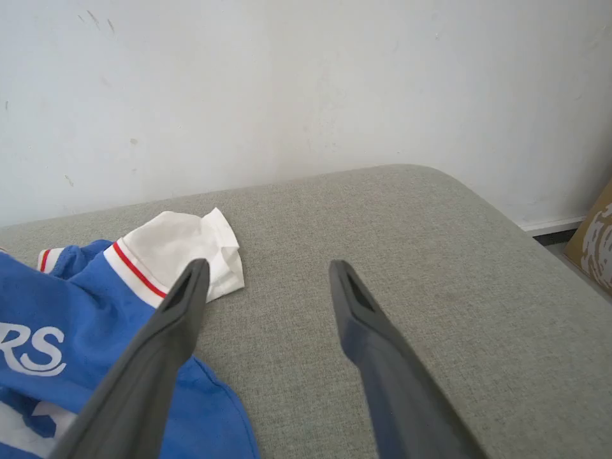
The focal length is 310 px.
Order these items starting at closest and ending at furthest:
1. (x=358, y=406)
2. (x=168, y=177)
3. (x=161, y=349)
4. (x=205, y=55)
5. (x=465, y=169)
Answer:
(x=161, y=349) → (x=358, y=406) → (x=205, y=55) → (x=168, y=177) → (x=465, y=169)

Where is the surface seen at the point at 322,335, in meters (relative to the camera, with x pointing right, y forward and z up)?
(0.011, 0.230, -0.076)

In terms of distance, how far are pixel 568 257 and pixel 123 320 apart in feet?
3.009

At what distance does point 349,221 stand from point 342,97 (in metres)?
0.240

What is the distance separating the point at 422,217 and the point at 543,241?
0.625 m

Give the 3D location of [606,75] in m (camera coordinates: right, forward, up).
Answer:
(0.511, 0.562, 0.262)

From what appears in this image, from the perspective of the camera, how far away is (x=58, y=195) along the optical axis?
476 millimetres

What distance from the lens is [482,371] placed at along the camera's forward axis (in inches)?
8.52

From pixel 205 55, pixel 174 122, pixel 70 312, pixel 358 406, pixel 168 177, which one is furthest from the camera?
pixel 168 177

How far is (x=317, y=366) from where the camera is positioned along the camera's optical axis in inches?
8.31

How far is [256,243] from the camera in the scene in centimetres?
31.0

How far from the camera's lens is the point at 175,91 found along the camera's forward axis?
423 mm

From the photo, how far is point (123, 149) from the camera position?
1.496 ft

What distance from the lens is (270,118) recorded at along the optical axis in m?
0.479

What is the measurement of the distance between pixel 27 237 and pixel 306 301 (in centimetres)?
34.4

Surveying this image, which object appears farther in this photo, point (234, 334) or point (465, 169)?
point (465, 169)

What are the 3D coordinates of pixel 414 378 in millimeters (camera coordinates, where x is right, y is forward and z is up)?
(22, 66, -30)

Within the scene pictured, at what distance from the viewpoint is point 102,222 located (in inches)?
13.93

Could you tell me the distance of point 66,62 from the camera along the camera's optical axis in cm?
36.7

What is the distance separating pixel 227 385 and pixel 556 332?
0.240m

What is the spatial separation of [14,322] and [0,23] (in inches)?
14.95

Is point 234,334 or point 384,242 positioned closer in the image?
point 234,334

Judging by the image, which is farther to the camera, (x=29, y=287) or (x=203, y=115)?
(x=203, y=115)
